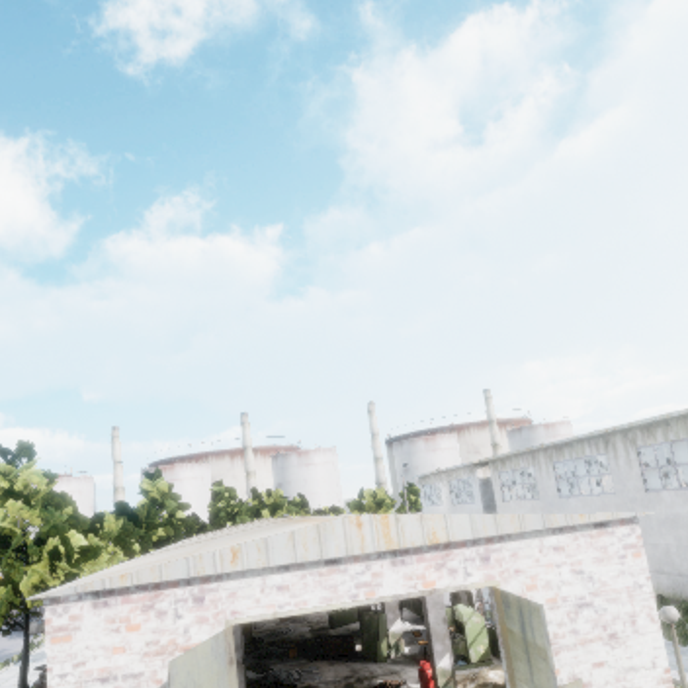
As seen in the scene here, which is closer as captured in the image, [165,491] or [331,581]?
[331,581]

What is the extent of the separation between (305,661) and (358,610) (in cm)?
544

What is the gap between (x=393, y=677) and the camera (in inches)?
806

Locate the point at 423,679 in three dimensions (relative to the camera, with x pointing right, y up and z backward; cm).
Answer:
(238, -1033, -1834)

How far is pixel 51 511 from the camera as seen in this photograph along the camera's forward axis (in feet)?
76.8

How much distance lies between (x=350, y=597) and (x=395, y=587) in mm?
964

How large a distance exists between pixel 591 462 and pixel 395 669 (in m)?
30.7

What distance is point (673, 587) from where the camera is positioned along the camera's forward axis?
2726 cm

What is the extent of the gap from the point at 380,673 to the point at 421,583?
10694mm

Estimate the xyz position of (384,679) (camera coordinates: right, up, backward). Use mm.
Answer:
(1324, -11492, -20357)

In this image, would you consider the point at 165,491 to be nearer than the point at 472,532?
No

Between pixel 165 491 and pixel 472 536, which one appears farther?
pixel 165 491

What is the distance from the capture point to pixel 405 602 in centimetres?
3316

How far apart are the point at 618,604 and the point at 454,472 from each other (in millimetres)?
40512

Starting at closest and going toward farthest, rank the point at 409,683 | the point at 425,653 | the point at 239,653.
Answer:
the point at 239,653 → the point at 409,683 → the point at 425,653

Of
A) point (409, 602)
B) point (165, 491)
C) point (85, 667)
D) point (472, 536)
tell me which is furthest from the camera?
point (165, 491)

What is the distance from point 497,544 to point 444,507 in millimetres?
44882

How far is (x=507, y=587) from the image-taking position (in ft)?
42.6

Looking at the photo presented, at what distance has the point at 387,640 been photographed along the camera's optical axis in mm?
23240

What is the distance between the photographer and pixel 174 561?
11.8 metres

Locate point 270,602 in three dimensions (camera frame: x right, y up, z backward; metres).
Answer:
(-1.50, -5.30, -12.14)

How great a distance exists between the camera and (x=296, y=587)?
12306 mm

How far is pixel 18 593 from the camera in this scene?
23.2 metres
